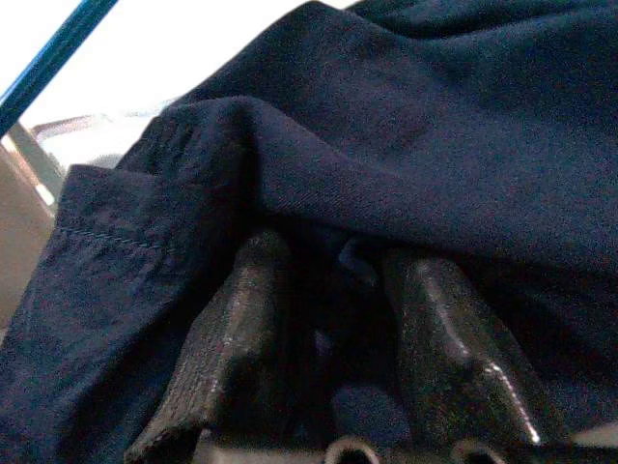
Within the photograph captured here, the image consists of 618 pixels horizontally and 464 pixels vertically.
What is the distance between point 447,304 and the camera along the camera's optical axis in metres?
0.07

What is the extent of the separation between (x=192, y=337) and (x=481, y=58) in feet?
0.32

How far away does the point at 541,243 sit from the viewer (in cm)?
7.5

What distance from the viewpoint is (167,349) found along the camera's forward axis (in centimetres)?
8.2

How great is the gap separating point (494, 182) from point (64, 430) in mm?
100

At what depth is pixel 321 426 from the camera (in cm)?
9.3

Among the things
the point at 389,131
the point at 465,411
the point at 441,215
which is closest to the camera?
the point at 465,411

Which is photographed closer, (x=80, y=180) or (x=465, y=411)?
(x=465, y=411)

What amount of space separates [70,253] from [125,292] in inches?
0.78

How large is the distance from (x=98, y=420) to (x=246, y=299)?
4.1 cm

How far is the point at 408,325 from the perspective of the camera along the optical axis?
0.237 feet

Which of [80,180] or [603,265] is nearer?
[603,265]

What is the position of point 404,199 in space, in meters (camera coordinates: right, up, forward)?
(0.020, 0.006, 0.081)

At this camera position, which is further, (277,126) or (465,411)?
(277,126)

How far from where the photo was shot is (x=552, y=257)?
0.245 ft

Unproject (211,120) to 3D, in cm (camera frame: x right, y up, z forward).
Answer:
(-2.2, 2.5, 9.1)

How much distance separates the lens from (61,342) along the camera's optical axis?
81 mm

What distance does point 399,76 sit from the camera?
4.28 inches

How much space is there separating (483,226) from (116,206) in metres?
0.08

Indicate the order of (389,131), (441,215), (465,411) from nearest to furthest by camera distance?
1. (465,411)
2. (441,215)
3. (389,131)

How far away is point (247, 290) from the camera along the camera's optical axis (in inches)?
2.64

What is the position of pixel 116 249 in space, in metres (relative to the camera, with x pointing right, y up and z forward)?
(-0.042, -0.005, 0.086)
